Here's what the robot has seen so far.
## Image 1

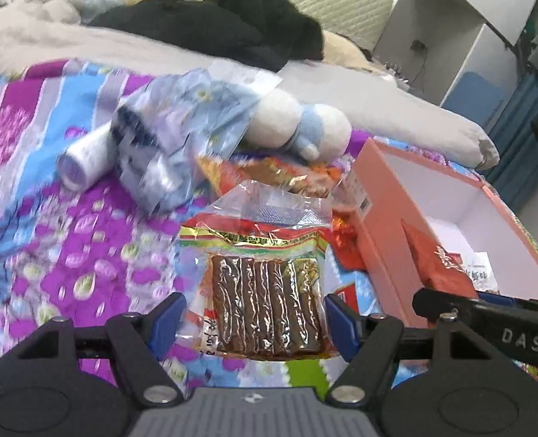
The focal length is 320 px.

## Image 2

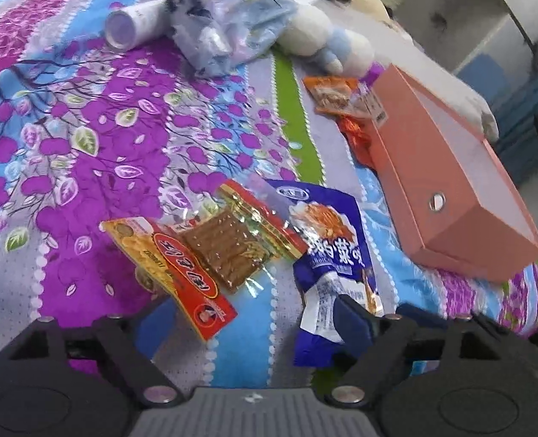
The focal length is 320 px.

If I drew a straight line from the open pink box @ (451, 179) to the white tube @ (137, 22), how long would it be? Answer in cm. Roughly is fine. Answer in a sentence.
I get 41 cm.

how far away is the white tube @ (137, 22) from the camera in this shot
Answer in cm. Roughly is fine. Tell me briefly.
Looks like 30 cm.

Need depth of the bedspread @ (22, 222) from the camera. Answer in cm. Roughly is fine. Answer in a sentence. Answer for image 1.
It's about 27 cm away.

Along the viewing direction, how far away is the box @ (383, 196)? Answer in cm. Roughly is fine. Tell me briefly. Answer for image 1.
40 cm.

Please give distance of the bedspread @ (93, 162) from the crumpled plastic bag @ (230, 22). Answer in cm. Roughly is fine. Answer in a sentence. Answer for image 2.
That's roughly 32 cm.

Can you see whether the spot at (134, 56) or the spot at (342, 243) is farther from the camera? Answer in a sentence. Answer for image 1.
The spot at (134, 56) is further.

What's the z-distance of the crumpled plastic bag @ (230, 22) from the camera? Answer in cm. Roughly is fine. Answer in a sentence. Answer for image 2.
It's about 41 cm away.

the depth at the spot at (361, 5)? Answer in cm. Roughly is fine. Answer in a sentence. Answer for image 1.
It's about 166 cm away.

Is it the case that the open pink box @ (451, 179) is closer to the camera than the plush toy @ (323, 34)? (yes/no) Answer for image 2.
Yes

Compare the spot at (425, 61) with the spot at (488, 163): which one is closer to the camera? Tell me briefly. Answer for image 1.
Should be the spot at (488, 163).

